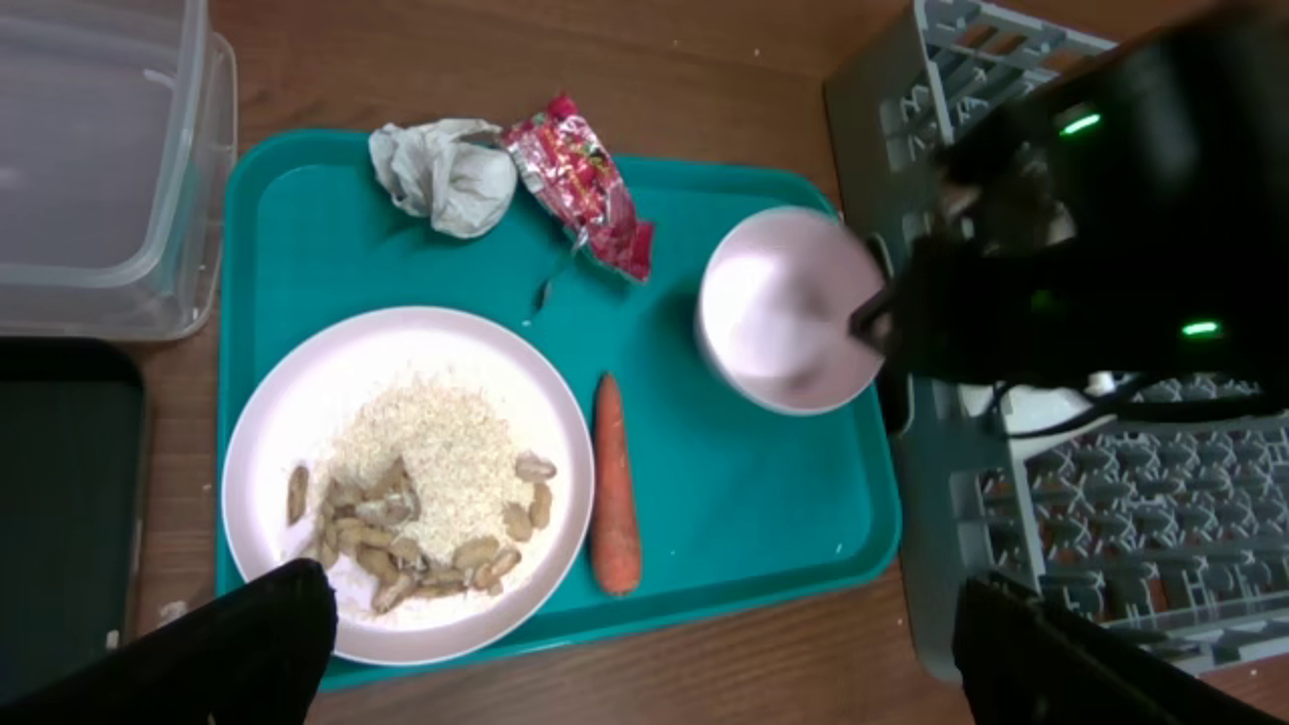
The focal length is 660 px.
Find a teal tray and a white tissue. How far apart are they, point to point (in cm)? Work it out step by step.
Teal tray: pixel (768, 500), depth ≈ 44.1 cm
White tissue: pixel (446, 178), depth ≈ 35.9 cm
Offset across the image ≈ 27.3 cm
Depth offset = 44.1 - 35.9 = 8.2 cm
Distance = √(offset across the image² + depth offset²) = √(27.3² + 8.2²) = 28.5 cm
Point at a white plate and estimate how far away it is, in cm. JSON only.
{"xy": [391, 343], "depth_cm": 36.4}
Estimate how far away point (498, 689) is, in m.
0.35
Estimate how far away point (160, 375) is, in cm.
33.3
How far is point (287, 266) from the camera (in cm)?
36.7
